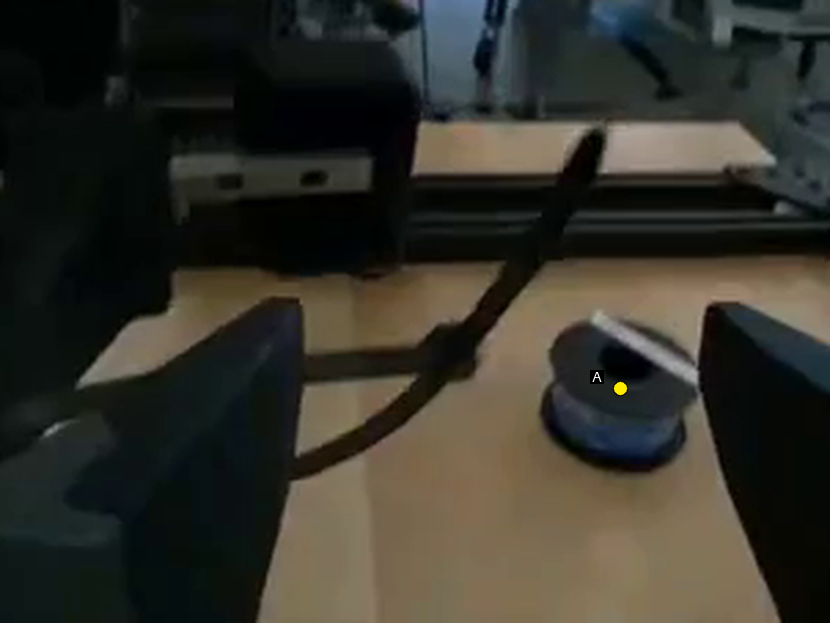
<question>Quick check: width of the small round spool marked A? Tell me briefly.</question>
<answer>About 6.7 centimetres, judging by the image.</answer>
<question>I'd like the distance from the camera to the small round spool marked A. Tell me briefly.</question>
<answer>Approximately 38.7 centimetres.</answer>
